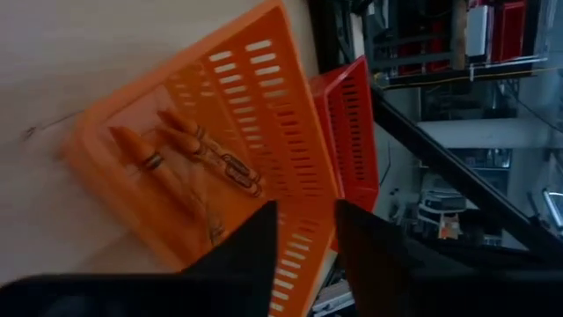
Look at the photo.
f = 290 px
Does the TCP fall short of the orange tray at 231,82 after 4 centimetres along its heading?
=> Yes.
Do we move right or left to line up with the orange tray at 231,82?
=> left
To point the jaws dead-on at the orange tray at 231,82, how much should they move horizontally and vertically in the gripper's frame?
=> Left 4.2 centimetres; up 4.1 centimetres.
